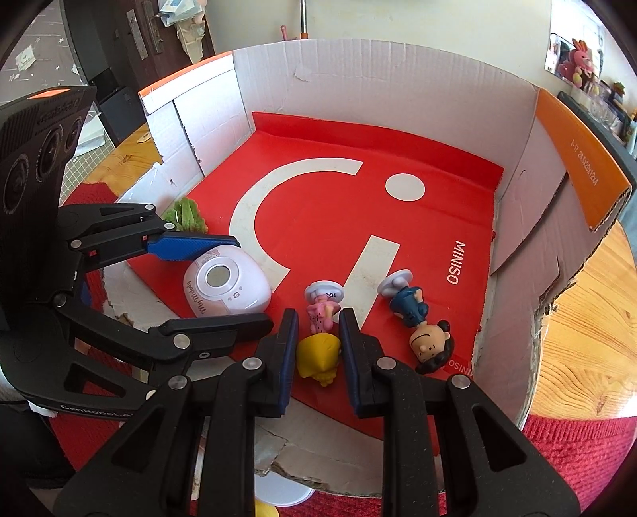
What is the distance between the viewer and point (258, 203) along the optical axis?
18.8 cm

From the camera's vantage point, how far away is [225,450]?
4.1cm

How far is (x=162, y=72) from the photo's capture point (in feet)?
1.90

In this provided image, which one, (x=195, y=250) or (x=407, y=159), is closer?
(x=195, y=250)

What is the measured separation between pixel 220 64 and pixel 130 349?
0.24 metres

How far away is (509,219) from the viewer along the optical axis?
0.13 metres

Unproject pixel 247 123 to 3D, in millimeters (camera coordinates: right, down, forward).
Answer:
(-79, -148, 244)

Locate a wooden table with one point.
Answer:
(589, 311)

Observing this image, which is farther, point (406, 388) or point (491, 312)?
point (491, 312)

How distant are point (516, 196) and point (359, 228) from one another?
0.391 ft

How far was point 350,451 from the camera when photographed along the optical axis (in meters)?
0.08

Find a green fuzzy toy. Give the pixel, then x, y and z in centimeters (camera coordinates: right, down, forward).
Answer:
[185,216], at (-9.3, -2.6, 15.5)

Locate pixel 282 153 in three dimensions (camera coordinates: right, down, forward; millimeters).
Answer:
(-34, -97, 223)

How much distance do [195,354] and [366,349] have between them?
0.07 m

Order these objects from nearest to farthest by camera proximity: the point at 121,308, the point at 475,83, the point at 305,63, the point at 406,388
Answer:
the point at 406,388, the point at 475,83, the point at 121,308, the point at 305,63

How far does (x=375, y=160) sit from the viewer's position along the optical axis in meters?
0.20

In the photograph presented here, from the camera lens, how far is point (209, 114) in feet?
0.64

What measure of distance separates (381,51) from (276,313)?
199mm

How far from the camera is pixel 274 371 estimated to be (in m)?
0.08
